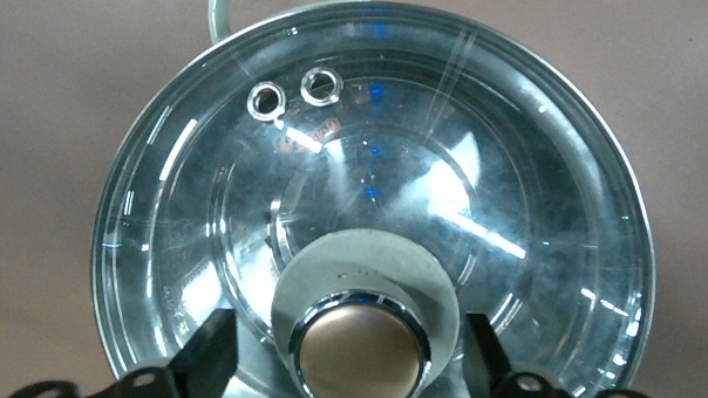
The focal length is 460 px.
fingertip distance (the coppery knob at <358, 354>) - 3 centimetres
